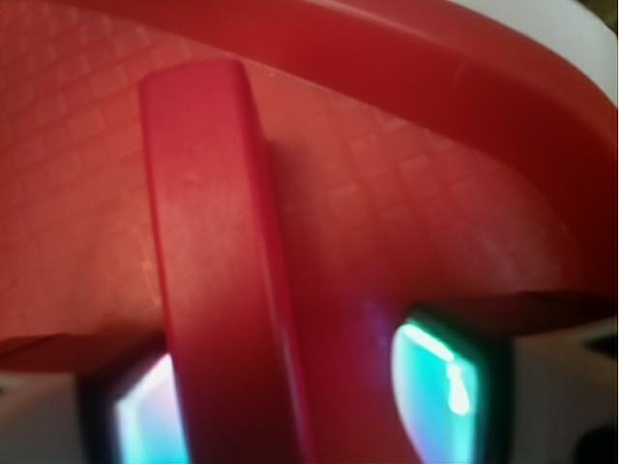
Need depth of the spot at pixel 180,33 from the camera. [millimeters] Approx. 72 millimeters.
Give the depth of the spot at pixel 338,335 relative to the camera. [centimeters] Approx. 6.6 centimeters.
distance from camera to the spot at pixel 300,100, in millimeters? Approx. 71 millimeters.
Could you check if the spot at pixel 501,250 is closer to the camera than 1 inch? No.
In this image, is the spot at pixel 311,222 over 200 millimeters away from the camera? No.
